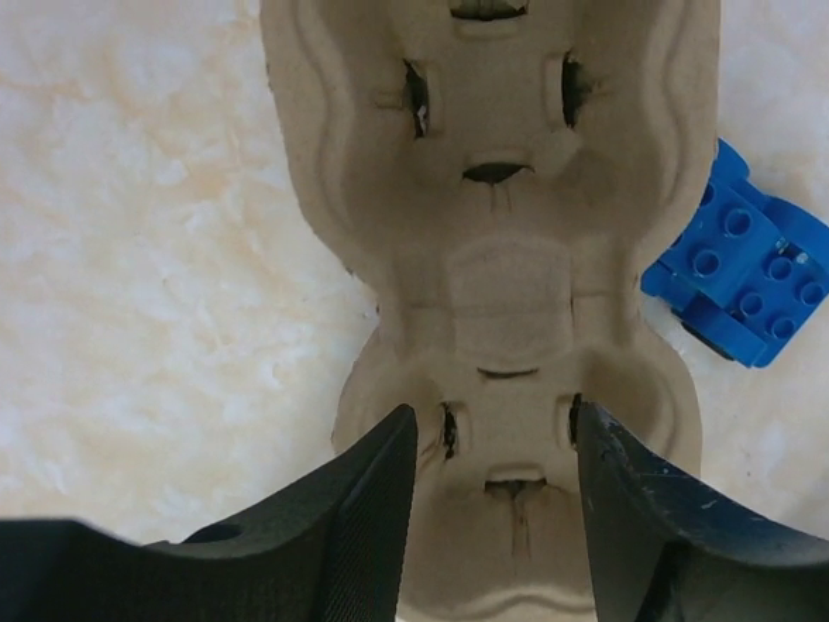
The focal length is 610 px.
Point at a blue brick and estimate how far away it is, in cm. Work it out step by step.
Location: (749, 268)
Opposite edges: (685, 327), (788, 202)
Size in the image = √((788 - 685)² + (327 - 202)²) = 162 px
Physical size ≈ 5.6 cm
Depth = focal length × physical size / size in the image = 610 × 5.6 / 162 = 21.1 cm
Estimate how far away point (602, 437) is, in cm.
11.7
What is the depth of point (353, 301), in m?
0.241
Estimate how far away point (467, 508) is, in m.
0.218
